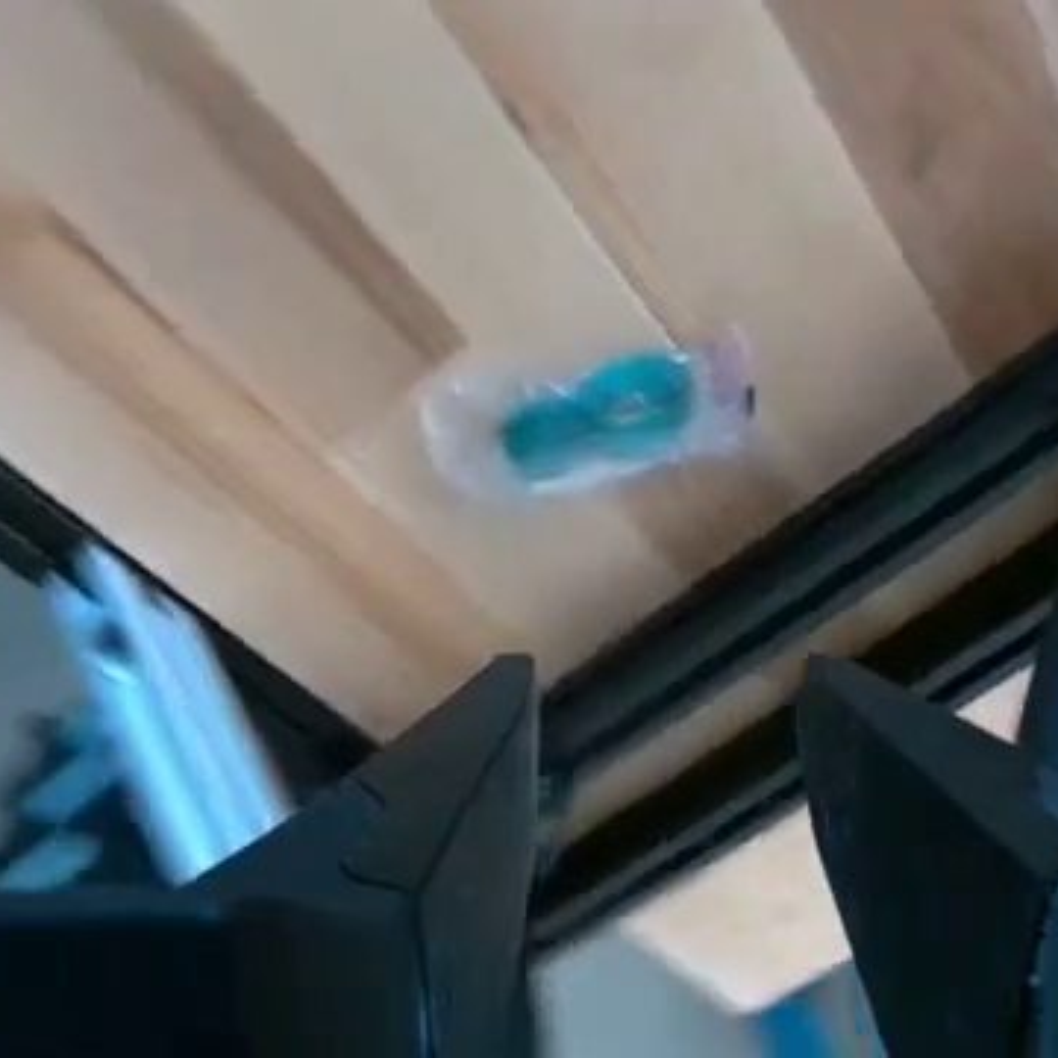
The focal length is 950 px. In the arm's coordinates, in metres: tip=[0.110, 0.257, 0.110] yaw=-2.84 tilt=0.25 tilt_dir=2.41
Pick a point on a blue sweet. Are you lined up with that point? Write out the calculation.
Blue sweet: at (589, 418)
Where the gripper would land: (572, 318)
Error right in the image ≈ 0.002 m
Error up in the image ≈ -0.023 m
Image right, in the arm's axes = (cos(yaw), sin(yaw)) = (cos(-2.84), sin(-2.84)) = (-0.955, -0.297)
Image up, in the arm's axes = (-sin(yaw), cos(yaw)) = (0.297, -0.955)
Move = error right · image right + error up · image up = 0.002 · (-0.955, -0.297) + (-0.023) · (0.297, -0.955) = (-0.009, 0.021) m
New position = tip + move = (0.110, 0.257) + (-0.009, 0.021) = (0.101, 0.278) m
Length of the move = √((-0.009)² + 0.021²) = 0.023 m
Lined up (within 0.02 m)? 0.023 ≥ 0.02, so no
